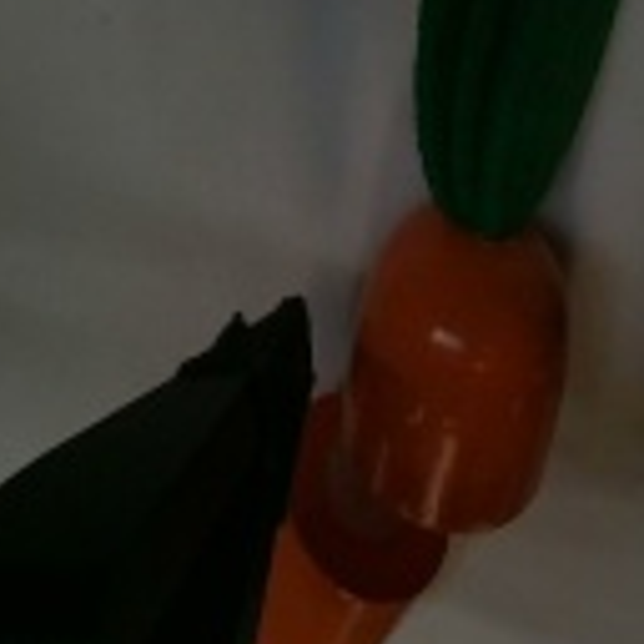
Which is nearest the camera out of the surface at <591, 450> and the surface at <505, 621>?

the surface at <591, 450>

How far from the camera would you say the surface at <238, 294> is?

approximately 18.0 centimetres

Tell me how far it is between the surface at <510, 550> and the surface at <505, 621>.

approximately 2.1 centimetres

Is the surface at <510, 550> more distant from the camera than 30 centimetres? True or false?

false

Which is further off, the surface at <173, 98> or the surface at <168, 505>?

the surface at <173, 98>

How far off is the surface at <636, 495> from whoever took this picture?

approximately 16.7 centimetres

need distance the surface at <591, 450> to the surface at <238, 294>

approximately 8.1 centimetres

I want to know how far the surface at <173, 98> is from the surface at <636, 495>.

approximately 11.6 centimetres

